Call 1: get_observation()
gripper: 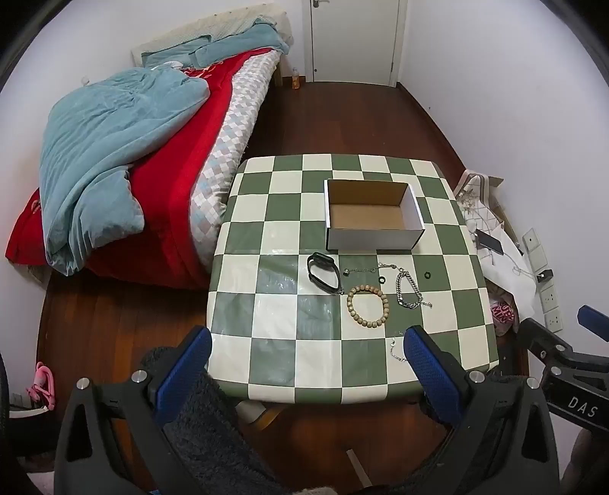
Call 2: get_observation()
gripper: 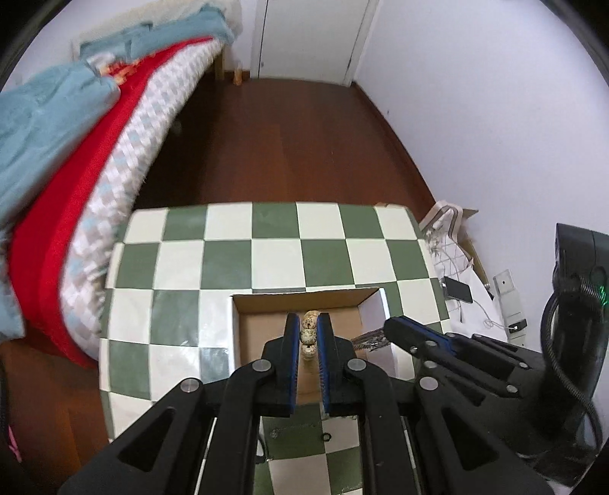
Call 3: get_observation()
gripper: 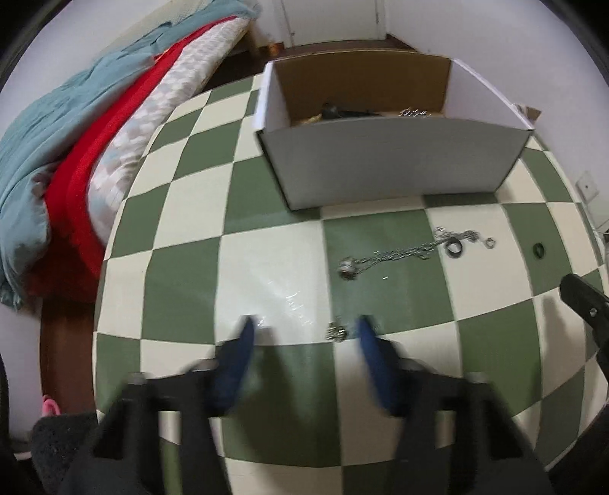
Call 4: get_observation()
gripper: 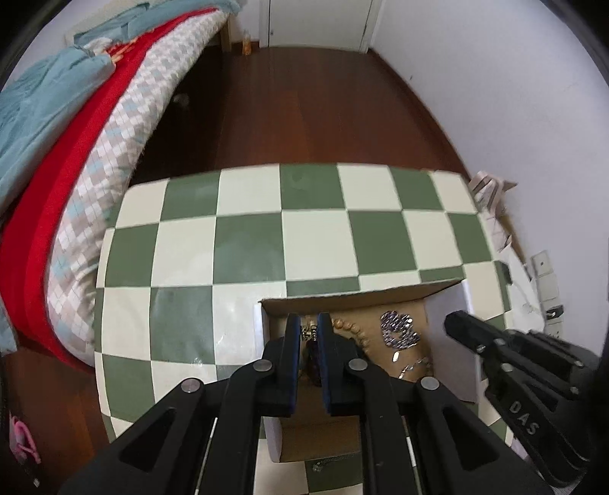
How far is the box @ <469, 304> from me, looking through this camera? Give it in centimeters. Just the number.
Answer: 17.0
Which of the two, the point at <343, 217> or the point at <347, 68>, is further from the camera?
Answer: point at <347, 68>
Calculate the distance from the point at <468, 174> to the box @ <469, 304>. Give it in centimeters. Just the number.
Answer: 104.6
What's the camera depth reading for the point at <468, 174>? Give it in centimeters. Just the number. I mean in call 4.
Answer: 87.4
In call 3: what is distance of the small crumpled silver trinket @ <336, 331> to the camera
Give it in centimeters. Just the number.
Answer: 13.1
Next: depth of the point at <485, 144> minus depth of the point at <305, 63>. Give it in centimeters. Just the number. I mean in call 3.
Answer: -5.2
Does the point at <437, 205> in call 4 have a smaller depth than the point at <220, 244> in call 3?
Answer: No
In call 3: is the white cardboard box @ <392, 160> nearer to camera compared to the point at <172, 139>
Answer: Yes
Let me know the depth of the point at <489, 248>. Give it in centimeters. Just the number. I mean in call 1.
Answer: 71.4
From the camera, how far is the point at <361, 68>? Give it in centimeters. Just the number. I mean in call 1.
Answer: 172.4
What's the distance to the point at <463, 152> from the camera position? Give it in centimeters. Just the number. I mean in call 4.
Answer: 86.9
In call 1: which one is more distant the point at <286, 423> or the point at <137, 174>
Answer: point at <286, 423>
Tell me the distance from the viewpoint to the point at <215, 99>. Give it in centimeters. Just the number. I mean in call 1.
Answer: 75.2
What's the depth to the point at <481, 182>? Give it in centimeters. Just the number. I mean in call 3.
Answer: 13.7
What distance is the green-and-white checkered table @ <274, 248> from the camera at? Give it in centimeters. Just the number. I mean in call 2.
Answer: 35.8
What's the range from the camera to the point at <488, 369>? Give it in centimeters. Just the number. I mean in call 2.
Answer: 10.8
